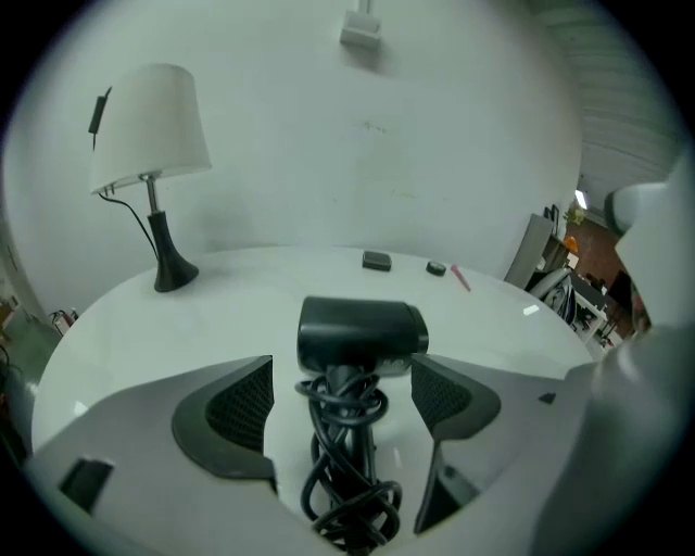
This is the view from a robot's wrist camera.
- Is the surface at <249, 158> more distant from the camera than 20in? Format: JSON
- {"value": false}
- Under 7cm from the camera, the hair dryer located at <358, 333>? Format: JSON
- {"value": false}
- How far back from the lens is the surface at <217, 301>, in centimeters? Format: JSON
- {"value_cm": 22.3}
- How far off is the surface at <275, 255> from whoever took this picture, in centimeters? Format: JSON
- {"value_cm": 36.6}
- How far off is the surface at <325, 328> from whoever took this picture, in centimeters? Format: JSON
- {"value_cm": 13.2}
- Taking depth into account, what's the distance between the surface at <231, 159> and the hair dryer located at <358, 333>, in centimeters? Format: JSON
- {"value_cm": 44.1}
